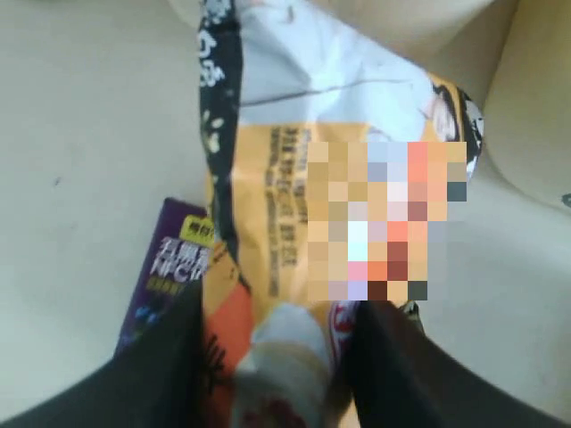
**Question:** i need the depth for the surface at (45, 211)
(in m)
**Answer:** about 0.249 m

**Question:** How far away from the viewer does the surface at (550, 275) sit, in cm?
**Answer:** about 25.3 cm

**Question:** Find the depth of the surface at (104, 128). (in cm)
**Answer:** about 25.5 cm

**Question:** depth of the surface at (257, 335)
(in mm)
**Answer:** about 80 mm

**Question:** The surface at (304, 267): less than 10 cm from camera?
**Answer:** yes

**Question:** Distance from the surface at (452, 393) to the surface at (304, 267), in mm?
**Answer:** about 31 mm

